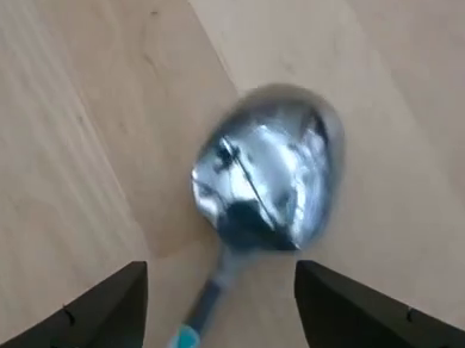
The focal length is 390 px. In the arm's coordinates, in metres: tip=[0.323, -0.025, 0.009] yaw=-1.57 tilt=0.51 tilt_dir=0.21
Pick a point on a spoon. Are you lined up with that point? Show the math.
Spoon: at (264, 188)
Where the gripper would land: (221, 274)
Offset right in the image ~ 0.012 m
Offset up in the image ~ 0.024 m
Image right, in the arm's axes = (cos(yaw), sin(yaw)) = (cos(-1.57), sin(-1.57)) = (0.001, -1.000)
Image up, in the arm's axes = (-sin(yaw), cos(yaw)) = (1.000, 0.001)
Move = offset right * image right + offset up * image up = 0.012 * (0.001, -1.000) + 0.024 * (1.000, 0.001) = (0.024, -0.012) m
Target = tip + move = (0.323, -0.025) + (0.024, -0.012) = (0.347, -0.037) m
Length of the move = sqrt(0.024**2 + (-0.012)**2) = 0.027 m
Lined up (within 0.02 m)? 0.027 >= 0.02, so no
